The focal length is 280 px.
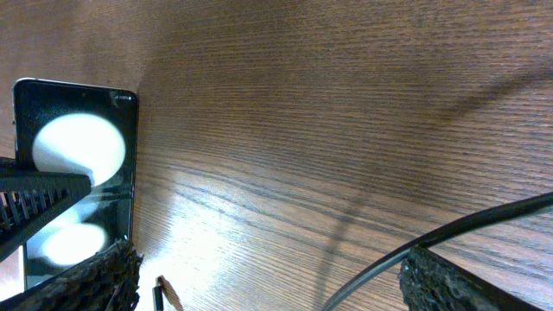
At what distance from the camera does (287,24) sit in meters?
0.146

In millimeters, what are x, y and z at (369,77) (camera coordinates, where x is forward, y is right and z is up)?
(127, 43, 35)

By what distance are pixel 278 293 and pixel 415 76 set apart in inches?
5.44

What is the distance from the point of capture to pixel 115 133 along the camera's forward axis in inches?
8.47

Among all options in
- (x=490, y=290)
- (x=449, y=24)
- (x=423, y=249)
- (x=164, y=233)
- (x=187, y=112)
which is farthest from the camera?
(x=164, y=233)

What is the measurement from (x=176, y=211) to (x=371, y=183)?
0.475 ft

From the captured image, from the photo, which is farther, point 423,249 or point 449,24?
point 449,24

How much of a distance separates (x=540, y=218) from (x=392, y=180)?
2.02 inches

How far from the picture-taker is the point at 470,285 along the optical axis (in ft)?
0.215

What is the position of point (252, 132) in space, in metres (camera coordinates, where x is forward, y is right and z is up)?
(0.165, -0.012, 0.013)

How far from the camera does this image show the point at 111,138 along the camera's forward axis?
8.43 inches

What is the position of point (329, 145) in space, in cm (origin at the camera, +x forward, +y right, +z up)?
(14.1, 2.8, 0.4)

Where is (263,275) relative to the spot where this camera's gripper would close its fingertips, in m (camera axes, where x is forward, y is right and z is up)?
(0.077, -0.006, -0.039)

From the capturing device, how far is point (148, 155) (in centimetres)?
22.1

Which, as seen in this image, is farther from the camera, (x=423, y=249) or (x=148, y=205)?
(x=148, y=205)

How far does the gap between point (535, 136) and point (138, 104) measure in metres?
0.238

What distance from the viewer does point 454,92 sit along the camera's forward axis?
0.111 meters

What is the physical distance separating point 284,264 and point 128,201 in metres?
0.150

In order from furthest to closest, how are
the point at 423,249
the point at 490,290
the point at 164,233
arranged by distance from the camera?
the point at 164,233, the point at 423,249, the point at 490,290

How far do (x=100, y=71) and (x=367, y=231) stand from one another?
253 millimetres

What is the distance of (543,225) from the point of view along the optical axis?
101 mm

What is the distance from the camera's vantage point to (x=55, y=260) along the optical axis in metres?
0.205

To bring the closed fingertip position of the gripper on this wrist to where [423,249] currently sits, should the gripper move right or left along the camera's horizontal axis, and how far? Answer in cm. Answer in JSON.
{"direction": "right", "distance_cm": 4.7}

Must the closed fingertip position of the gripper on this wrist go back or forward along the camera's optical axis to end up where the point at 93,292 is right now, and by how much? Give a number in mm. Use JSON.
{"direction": "back", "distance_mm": 22}

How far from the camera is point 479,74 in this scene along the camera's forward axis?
106 millimetres

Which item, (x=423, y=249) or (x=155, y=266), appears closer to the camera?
(x=423, y=249)

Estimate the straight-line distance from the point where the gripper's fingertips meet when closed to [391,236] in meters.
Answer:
0.065
